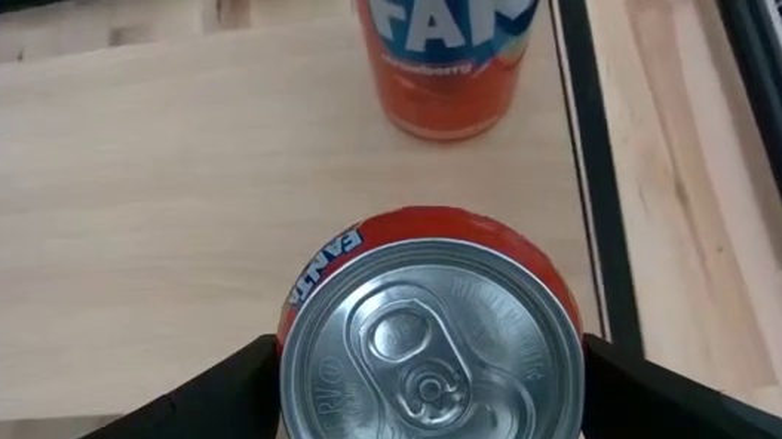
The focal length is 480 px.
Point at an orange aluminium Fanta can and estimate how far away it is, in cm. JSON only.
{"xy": [444, 43], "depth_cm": 16.3}
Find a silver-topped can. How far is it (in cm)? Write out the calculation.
Pixel: (431, 328)
Edges: (282, 369), (582, 369)
Size in pixels = 582 - 282 = 300 px
Physical size ≈ 5.6 cm
Depth = focal length × physical size / size in pixels = 480 × 5.6 / 300 = 9.0 cm
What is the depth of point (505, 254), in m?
0.091
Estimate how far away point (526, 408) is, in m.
0.090
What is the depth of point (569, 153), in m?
0.227
